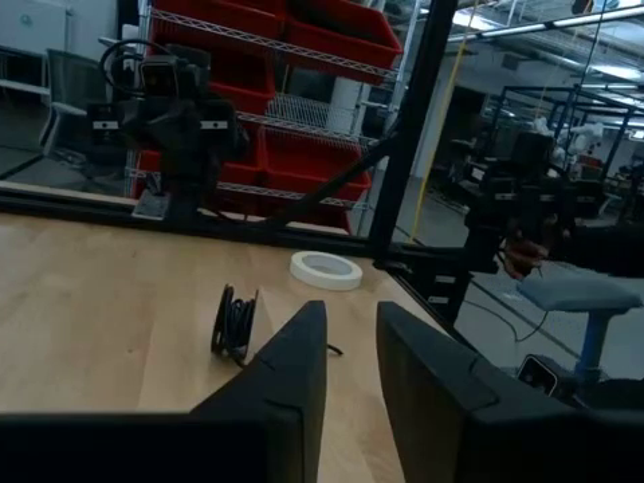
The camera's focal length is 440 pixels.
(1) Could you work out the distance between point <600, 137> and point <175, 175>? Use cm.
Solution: 531.5
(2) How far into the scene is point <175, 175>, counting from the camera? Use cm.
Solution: 70.5
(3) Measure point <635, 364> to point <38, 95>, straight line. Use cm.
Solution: 547.3
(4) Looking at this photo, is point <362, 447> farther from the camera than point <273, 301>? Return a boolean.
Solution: false
